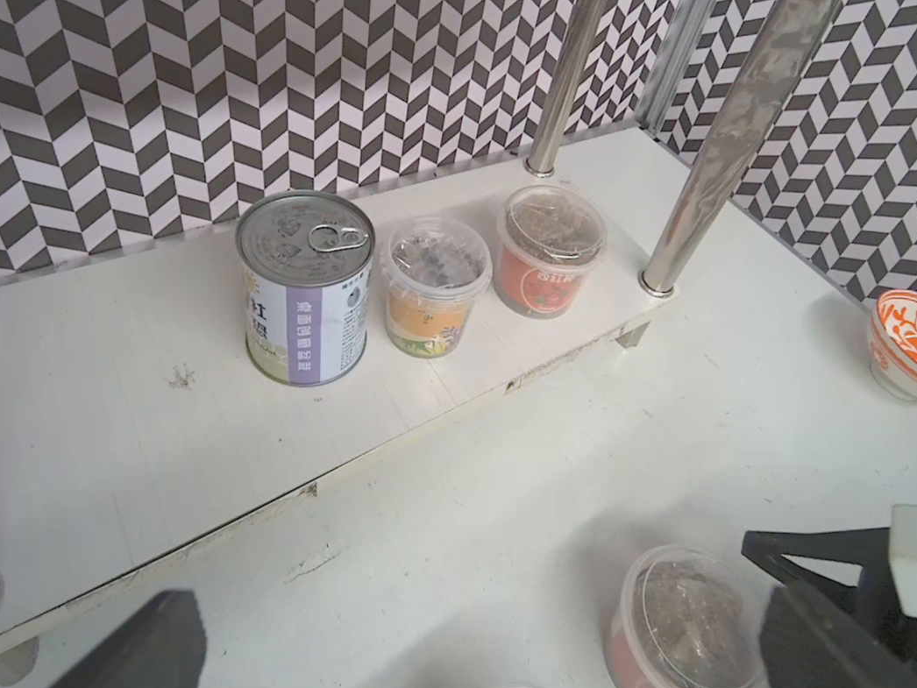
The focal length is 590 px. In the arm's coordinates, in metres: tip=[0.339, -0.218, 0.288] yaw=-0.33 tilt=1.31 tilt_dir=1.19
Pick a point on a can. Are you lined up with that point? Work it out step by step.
Can: at (302, 236)
Going straight down, the gripper lands: below the picture
Gap right in the picture ≈ -0.063 m
Gap up in the picture ≈ 0.215 m
Picture right, in the arm's axes = (cos(yaw), sin(yaw)) = (cos(-0.33), sin(-0.33)) = (0.946, -0.324)
Picture up, in the arm's axes = (-sin(yaw), cos(yaw)) = (0.324, 0.946)
Move = gap right * picture right + gap up * picture up = -0.063 * (0.946, -0.324) + 0.215 * (0.324, 0.946) = (0.010, 0.224) m
Target = tip + move = (0.339, -0.218) + (0.010, 0.224) = (0.349, 0.006) m
Length of the move = sqrt(0.010^2 + 0.224^2) = 0.224 m
Lined up (within 0.02 m)? 0.224 >= 0.02, so no
